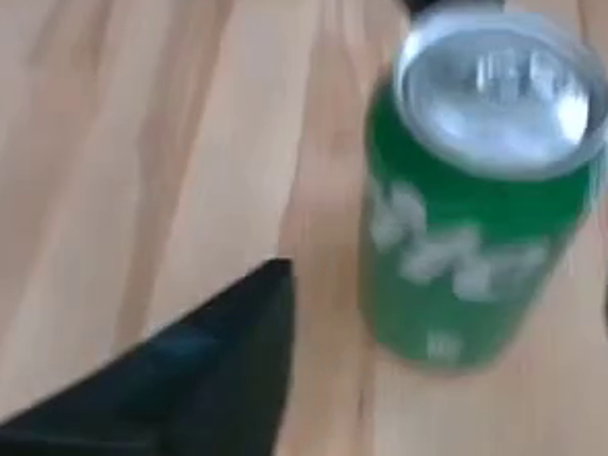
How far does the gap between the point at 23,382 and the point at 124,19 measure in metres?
0.186

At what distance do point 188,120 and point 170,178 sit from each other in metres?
0.032

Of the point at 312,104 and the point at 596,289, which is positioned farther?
the point at 312,104

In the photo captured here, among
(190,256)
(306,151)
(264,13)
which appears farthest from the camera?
(264,13)

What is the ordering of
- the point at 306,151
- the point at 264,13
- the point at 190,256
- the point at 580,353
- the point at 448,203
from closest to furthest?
1. the point at 448,203
2. the point at 580,353
3. the point at 190,256
4. the point at 306,151
5. the point at 264,13

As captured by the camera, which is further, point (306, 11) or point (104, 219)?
point (306, 11)

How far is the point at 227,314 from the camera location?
86 mm

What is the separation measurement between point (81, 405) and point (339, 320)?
0.194m

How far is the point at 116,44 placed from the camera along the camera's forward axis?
13.34 inches

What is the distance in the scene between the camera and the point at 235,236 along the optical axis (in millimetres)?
279

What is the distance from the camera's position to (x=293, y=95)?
31.7 centimetres

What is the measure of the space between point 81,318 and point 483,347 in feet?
0.480

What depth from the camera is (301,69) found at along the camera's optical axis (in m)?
0.327

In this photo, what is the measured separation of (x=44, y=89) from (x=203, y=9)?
0.087 m

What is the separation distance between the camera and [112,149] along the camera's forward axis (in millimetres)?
304

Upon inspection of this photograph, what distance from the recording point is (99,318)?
10.34 inches

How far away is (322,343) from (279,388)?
156mm

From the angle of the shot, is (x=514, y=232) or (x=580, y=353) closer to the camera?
(x=514, y=232)

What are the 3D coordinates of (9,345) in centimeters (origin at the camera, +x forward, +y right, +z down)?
(25.9, -10.3, 4.1)

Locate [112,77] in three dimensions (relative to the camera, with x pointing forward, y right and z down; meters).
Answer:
(0.327, -0.088, -0.071)

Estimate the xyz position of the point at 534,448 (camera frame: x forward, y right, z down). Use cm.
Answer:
(22.7, 8.0, 7.6)

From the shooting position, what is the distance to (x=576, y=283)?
25.9cm

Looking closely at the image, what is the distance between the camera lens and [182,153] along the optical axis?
30.2 cm
